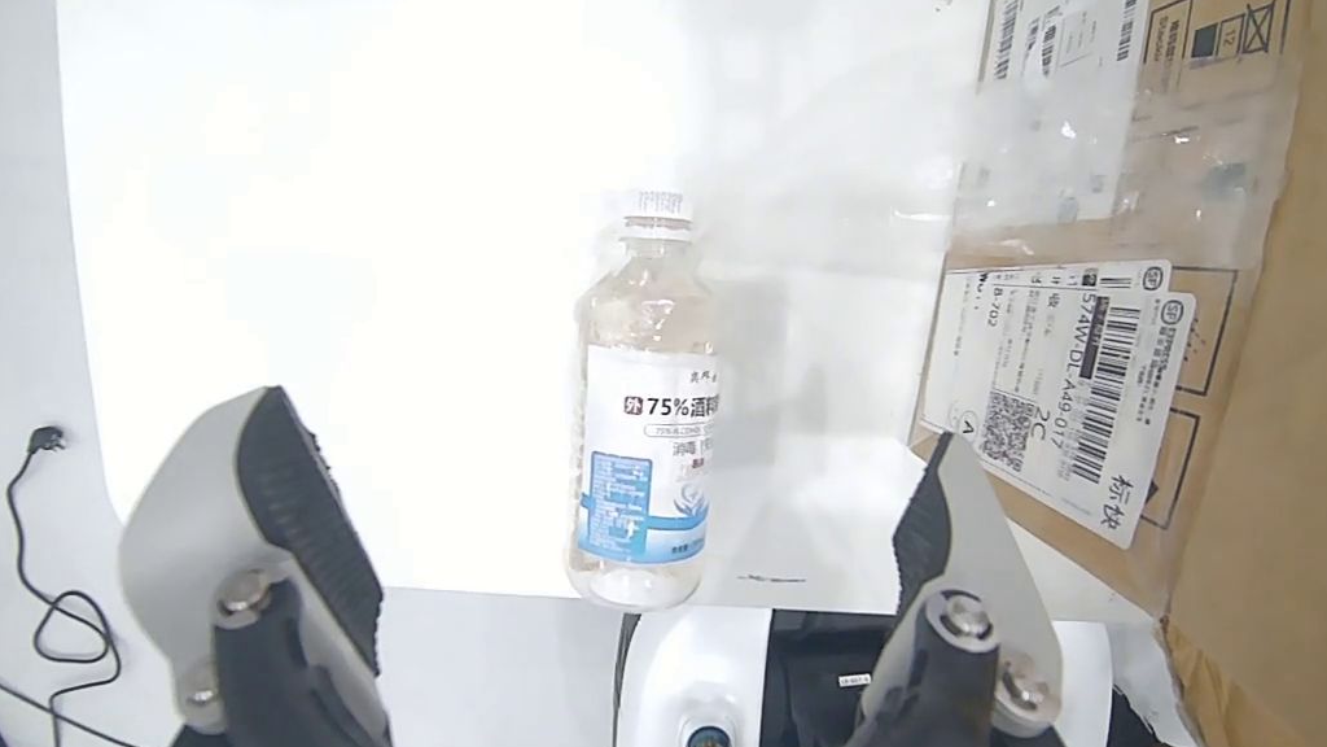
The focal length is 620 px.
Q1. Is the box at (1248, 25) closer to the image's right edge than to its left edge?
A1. Yes

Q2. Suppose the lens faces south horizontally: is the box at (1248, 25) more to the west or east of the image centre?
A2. West

